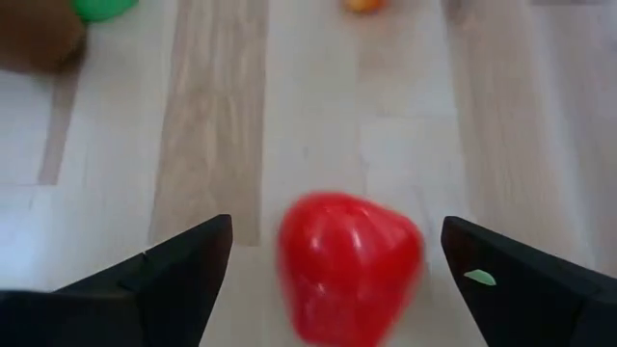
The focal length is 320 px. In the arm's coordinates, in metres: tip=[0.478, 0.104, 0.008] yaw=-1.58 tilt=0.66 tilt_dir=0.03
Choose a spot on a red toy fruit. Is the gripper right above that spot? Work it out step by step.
Red toy fruit: at (349, 265)
Where the gripper would land: (339, 229)
Error right in the image: about 0.003 m
Error up in the image: about -0.013 m
Image right, in the arm's axes = (cos(yaw), sin(yaw)) = (cos(-1.58), sin(-1.58)) = (-0.009, -1.000)
Image up, in the arm's axes = (-sin(yaw), cos(yaw)) = (1.000, -0.009)
Move = error right * image right + error up * image up = 0.003 * (-0.009, -1.000) + (-0.013) * (1.000, -0.009) = (-0.013, -0.003) m
Goal = tip + move = (0.478, 0.104) + (-0.013, -0.003) = (0.465, 0.101) m
Distance to move = sqrt((-0.013)^2 + (-0.003)^2) = 0.013 m
Lined up (within 0.02 m)? 0.013 < 0.02, so yes
